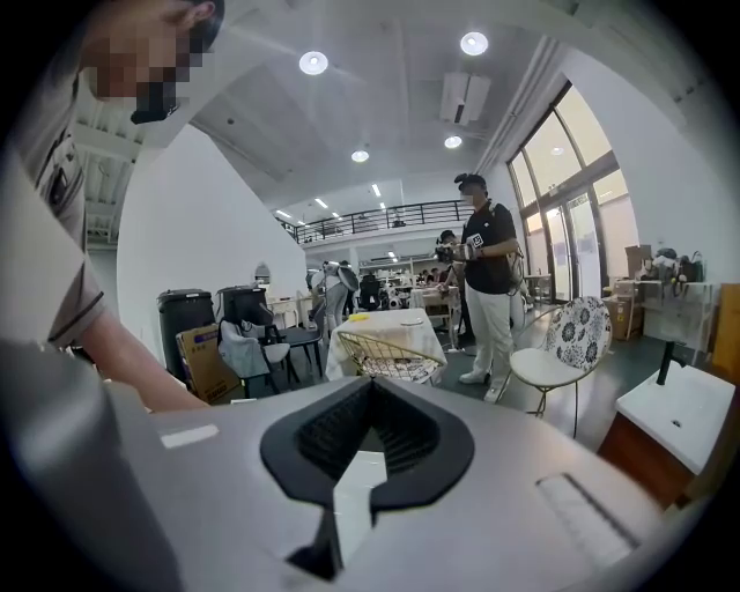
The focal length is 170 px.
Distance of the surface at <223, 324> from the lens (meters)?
1.1

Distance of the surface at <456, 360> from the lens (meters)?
1.8

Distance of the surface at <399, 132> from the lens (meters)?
4.2

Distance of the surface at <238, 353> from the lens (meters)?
1.0

